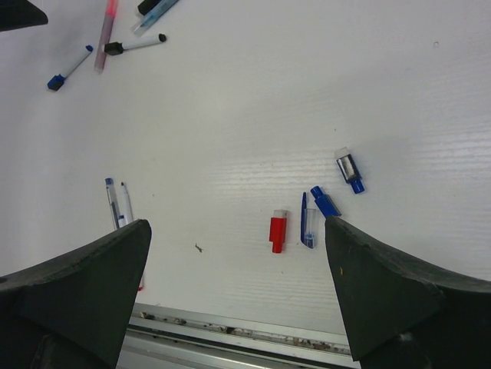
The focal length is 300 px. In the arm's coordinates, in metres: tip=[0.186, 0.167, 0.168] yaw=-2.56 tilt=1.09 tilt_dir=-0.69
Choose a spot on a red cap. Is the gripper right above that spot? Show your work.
Red cap: at (278, 221)
Where the gripper would land: (320, 225)
Offset right in the image ≈ -0.036 m
Offset up in the image ≈ 0.004 m
Image right, in the arm's axes = (cos(yaw), sin(yaw)) = (cos(-2.56), sin(-2.56)) = (-0.836, -0.549)
Image up, in the arm's axes = (-sin(yaw), cos(yaw)) = (0.549, -0.836)
Move = offset right × image right + offset up × image up = -0.036 × (-0.836, -0.549) + 0.004 × (0.549, -0.836) = (0.032, 0.016) m
Target = tip + move = (0.186, 0.167) + (0.032, 0.016) = (0.218, 0.183) m
Distance to move = √(0.032² + 0.016²) = 0.036 m
Lined up (within 0.02 m)? 0.036 ≥ 0.02, so no
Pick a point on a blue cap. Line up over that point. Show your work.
Blue cap: at (327, 209)
Where the gripper would land: (320, 225)
Offset right in the image ≈ 0.010 m
Offset up in the image ≈ 0.014 m
Image right, in the arm's axes = (cos(yaw), sin(yaw)) = (cos(-2.56), sin(-2.56)) = (-0.836, -0.549)
Image up, in the arm's axes = (-sin(yaw), cos(yaw)) = (0.549, -0.836)
Move = offset right × image right + offset up × image up = 0.010 × (-0.836, -0.549) + 0.014 × (0.549, -0.836) = (-0.001, -0.017) m
Target = tip + move = (0.186, 0.167) + (-0.001, -0.017) = (0.185, 0.150) m
Distance to move = √((-0.001)² + (-0.017)²) = 0.017 m
Already lined up (within 0.02 m)? 0.017 < 0.02, so yes
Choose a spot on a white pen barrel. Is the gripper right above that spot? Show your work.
White pen barrel: at (157, 38)
Where the gripper would land: (320, 225)
Offset right in the image ≈ -0.190 m
Offset up in the image ≈ 0.235 m
Image right, in the arm's axes = (cos(yaw), sin(yaw)) = (cos(-2.56), sin(-2.56)) = (-0.836, -0.549)
Image up, in the arm's axes = (-sin(yaw), cos(yaw)) = (0.549, -0.836)
Move = offset right × image right + offset up × image up = -0.190 × (-0.836, -0.549) + 0.235 × (0.549, -0.836) = (0.288, -0.092) m
Target = tip + move = (0.186, 0.167) + (0.288, -0.092) = (0.474, 0.075) m
Distance to move = √(0.288² + (-0.092)²) = 0.302 m
Lined up (within 0.02 m)? 0.302 ≥ 0.02, so no
